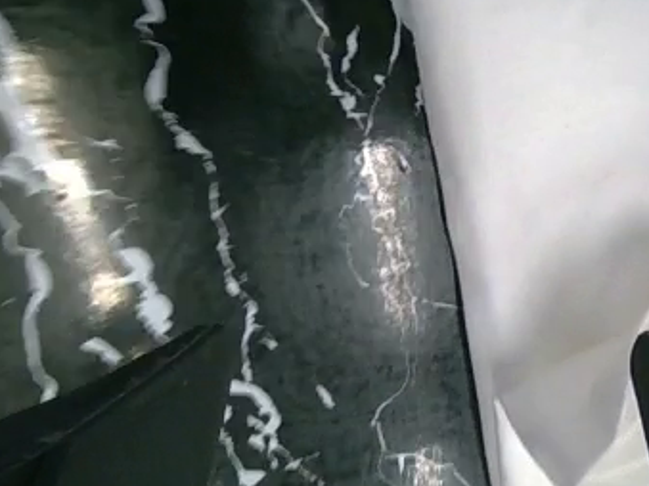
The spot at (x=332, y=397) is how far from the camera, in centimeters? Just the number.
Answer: 24.6
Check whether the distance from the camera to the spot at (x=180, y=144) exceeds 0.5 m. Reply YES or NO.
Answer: NO
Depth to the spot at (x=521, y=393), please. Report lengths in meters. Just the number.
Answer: 0.221
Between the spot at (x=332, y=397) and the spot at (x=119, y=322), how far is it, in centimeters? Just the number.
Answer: 7.0
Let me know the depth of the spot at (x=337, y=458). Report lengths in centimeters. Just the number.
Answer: 25.7
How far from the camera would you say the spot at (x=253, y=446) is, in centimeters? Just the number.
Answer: 25.0
